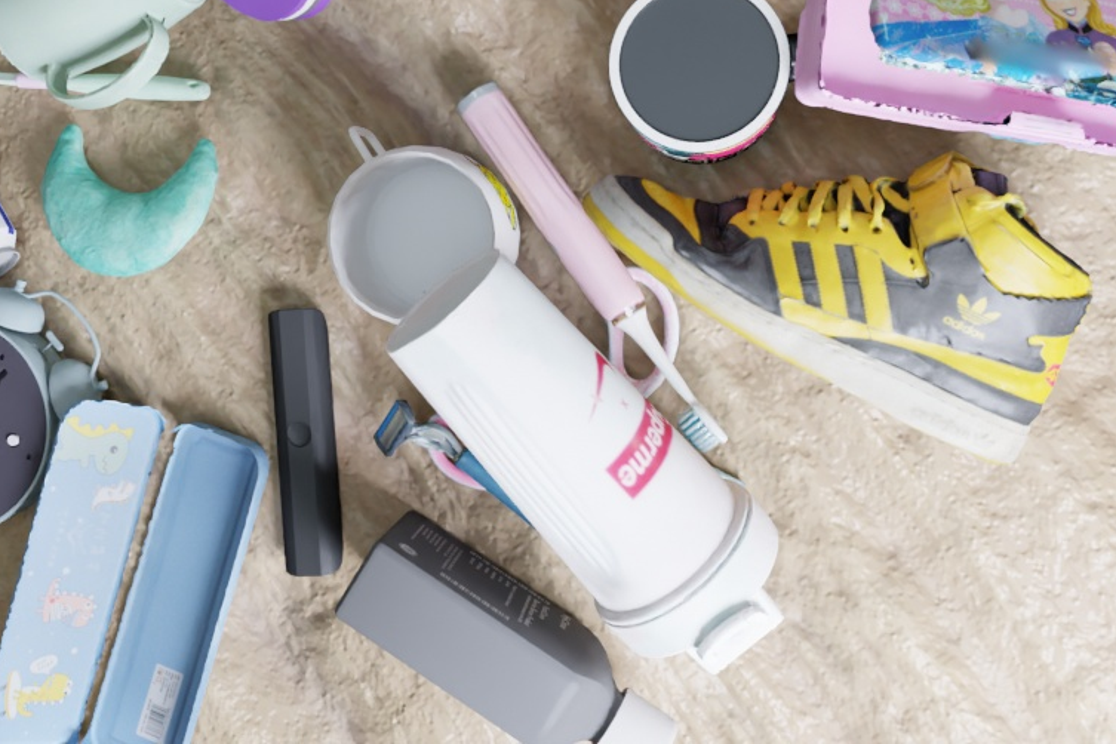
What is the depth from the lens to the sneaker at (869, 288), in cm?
65.7
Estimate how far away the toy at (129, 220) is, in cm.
77.1
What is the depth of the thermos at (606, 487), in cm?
64.7
